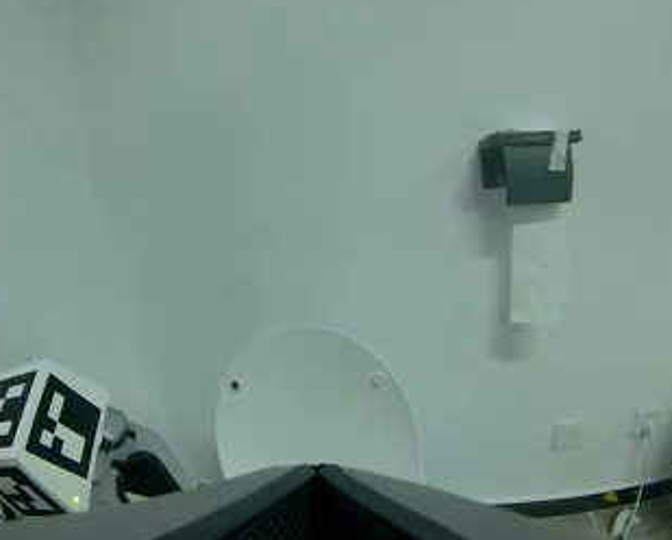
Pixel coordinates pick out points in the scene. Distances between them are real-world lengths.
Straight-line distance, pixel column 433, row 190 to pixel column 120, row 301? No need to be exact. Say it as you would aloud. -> ninety-five centimetres
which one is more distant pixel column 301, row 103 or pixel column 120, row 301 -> pixel column 120, row 301
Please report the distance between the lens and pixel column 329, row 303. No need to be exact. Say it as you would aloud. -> eighty centimetres
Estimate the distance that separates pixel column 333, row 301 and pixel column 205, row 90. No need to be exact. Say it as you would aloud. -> sixty-two centimetres
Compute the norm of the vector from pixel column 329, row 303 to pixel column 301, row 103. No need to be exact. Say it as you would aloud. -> forty-seven centimetres
